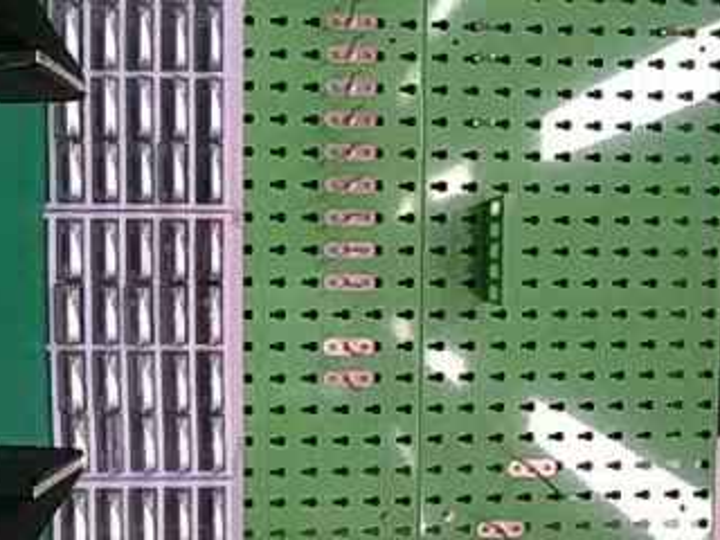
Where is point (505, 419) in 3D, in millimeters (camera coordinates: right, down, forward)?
(229, 239, 793)

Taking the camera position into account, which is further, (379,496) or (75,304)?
(379,496)

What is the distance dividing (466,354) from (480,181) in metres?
0.273

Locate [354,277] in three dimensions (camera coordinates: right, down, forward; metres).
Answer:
(-0.011, 0.012, 0.757)

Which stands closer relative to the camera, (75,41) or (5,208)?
(5,208)

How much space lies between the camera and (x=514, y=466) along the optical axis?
79.6 cm

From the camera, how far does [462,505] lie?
31.11 inches

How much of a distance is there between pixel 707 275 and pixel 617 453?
32.1 centimetres

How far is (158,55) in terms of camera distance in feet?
1.850

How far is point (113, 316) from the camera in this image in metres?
0.563

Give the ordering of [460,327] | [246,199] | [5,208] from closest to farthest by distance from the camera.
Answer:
1. [5,208]
2. [246,199]
3. [460,327]

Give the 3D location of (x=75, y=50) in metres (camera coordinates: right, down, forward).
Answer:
(-0.342, -0.264, 0.552)

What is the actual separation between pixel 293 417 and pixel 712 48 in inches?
34.73

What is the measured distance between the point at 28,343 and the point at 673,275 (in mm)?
929

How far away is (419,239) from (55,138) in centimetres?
51.7

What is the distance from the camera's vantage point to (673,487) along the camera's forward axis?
0.830 metres

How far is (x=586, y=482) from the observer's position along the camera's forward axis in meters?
0.812

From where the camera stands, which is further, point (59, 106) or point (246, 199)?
point (246, 199)

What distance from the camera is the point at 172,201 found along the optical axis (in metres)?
0.569

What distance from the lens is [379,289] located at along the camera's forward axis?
763mm

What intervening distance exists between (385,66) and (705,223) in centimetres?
57.0

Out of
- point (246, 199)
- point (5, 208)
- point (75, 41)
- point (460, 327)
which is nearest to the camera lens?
point (5, 208)

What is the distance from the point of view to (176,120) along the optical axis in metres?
0.569
